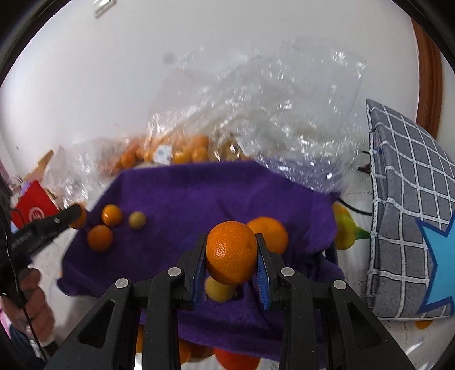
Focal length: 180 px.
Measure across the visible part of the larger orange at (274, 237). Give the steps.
Actual size ~ 3.7 cm
Edges: (258, 217), (285, 249)
Size in the image = sqrt((285 - 258)**2 + (249 - 217)**2) = 42 px
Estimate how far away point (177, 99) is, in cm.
31.4
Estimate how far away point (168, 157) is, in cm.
31.8
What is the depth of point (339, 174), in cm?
16.6
